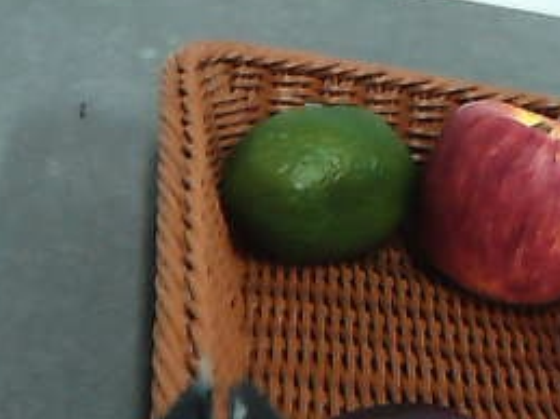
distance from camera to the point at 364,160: 35.4cm
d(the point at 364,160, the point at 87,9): 28.4cm
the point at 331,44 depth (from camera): 61.7cm
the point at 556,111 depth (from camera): 42.5cm
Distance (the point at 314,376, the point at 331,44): 33.5cm
